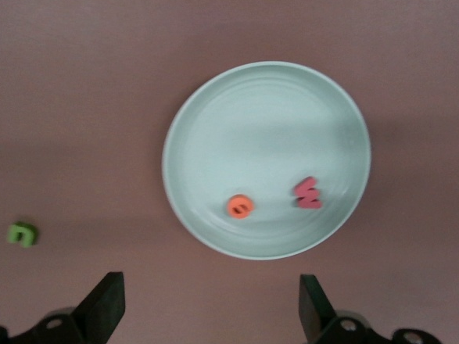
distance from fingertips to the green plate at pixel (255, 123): 17.3 cm.
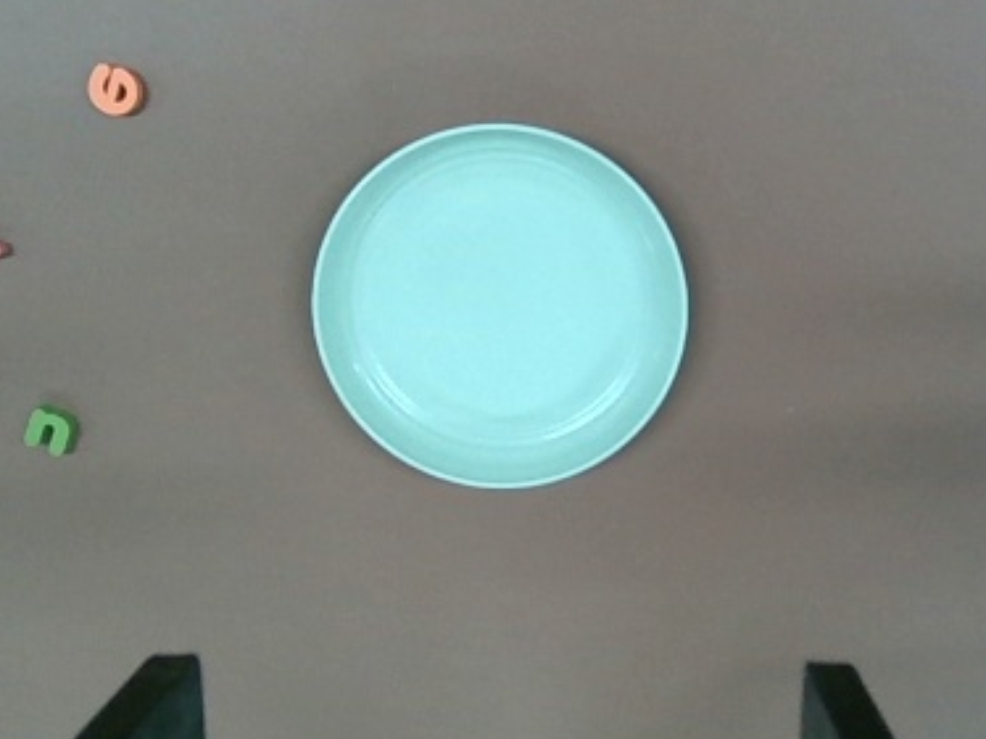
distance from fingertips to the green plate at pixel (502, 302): 40.4 cm.
